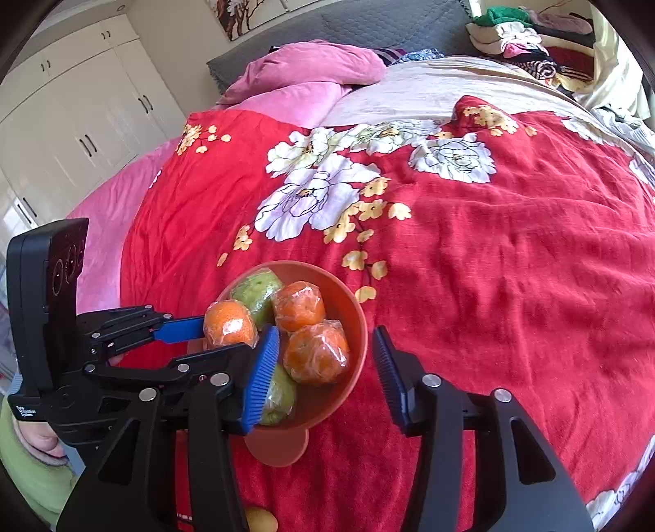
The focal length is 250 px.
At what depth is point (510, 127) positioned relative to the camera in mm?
219

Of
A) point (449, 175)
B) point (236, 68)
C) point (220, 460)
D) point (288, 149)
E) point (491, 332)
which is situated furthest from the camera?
point (236, 68)

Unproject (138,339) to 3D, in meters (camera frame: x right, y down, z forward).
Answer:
(-0.138, 0.052, 0.143)

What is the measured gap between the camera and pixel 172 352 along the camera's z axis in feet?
0.73

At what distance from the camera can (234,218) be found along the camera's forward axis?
1.080 ft

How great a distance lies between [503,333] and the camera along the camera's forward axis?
119 millimetres

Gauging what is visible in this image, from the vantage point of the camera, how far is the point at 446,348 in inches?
5.32

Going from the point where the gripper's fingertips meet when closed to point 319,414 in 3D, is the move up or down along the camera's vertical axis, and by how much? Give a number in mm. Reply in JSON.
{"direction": "down", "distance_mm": 46}

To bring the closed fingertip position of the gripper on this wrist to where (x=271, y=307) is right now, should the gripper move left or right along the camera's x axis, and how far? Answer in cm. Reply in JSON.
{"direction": "left", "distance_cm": 4.3}

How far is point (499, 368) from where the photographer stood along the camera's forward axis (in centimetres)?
11.0

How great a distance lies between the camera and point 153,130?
1807 millimetres

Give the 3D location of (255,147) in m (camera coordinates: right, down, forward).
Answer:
(-0.119, -0.212, 0.385)

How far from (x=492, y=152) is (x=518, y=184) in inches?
2.34

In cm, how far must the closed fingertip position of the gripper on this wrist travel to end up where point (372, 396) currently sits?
4.8

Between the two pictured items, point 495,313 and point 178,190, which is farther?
point 178,190

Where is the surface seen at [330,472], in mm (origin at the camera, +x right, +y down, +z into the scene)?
(3, 115, 109)

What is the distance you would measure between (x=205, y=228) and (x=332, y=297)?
27.3cm

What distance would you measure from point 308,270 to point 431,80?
2.718 feet

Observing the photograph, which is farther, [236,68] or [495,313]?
[236,68]

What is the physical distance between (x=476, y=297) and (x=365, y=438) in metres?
0.11

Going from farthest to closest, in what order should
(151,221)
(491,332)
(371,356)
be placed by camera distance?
(151,221), (371,356), (491,332)

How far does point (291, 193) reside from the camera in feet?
1.05

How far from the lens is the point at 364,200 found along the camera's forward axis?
0.24 meters

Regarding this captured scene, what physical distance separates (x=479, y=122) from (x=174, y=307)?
1.558 feet

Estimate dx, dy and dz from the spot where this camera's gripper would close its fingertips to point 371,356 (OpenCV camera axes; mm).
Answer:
(29, 19, 24)

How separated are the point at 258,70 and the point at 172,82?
222.2 centimetres
